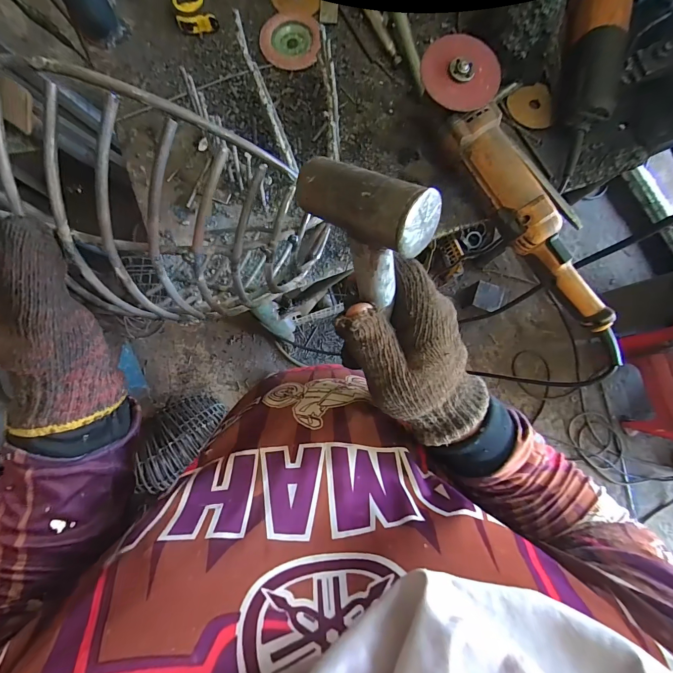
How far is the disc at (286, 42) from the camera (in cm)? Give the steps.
Edges: (259, 42), (320, 42)
Actual size ≈ 8.6 cm
Size in the image = 320 - 259 = 61 px
Focal length ≈ 350 px
Distance from the camera = focal length × actual size / size in the image = 350 × 8.6 / 61 = 49.3 cm
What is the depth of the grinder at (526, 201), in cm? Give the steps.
Edges: (456, 33), (596, 334)
Actual size ≈ 40.9 cm
Size in the image = √((596 - 456)² + (334 - 33)²) = 332 px
Distance from the camera = focal length × actual size / size in the image = 350 × 40.9 / 332 = 43.1 cm
